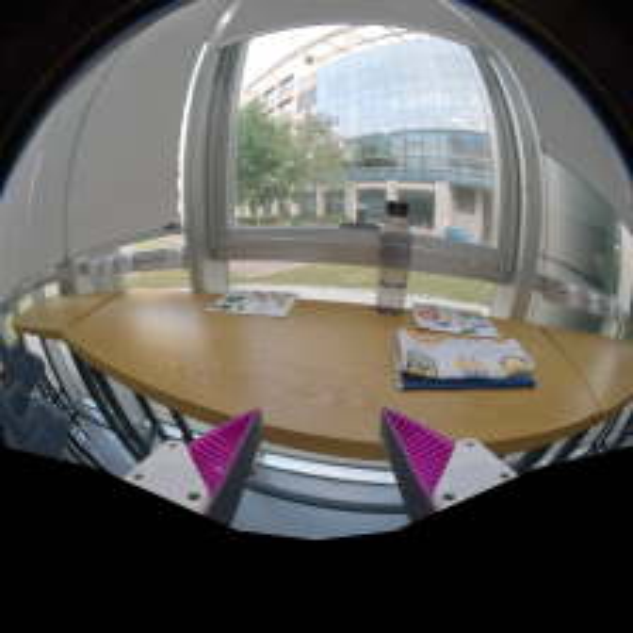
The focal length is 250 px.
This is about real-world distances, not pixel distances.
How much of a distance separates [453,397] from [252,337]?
0.365 m

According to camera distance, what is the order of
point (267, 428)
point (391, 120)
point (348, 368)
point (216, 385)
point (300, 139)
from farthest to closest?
point (300, 139) → point (391, 120) → point (348, 368) → point (216, 385) → point (267, 428)

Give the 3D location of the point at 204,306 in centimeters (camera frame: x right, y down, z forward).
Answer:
(-29.5, -2.4, 60.5)

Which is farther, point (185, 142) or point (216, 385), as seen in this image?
point (185, 142)

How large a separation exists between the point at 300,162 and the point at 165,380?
0.629 metres

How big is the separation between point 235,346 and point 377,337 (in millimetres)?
265

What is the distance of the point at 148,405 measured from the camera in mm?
943

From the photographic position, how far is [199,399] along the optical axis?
0.304 metres

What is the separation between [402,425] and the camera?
122 mm

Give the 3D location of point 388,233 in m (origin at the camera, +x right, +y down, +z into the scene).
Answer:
(0.151, -0.174, 0.487)

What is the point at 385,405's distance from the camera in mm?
301

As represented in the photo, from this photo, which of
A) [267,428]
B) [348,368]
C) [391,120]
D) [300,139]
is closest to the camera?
[267,428]

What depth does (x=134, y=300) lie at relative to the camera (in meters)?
0.661

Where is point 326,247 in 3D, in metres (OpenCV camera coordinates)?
(0.024, -0.179, 0.629)

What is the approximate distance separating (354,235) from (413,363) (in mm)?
397

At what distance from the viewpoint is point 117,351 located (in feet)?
1.283

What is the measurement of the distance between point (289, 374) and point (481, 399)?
0.969 ft

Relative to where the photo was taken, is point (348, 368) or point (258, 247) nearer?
point (348, 368)

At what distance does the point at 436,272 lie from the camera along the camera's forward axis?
0.599 meters

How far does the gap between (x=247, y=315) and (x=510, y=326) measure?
0.661 meters

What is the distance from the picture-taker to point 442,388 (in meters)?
0.317

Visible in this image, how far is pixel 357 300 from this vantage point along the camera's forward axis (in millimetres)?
700

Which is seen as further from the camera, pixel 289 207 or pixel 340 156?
pixel 289 207
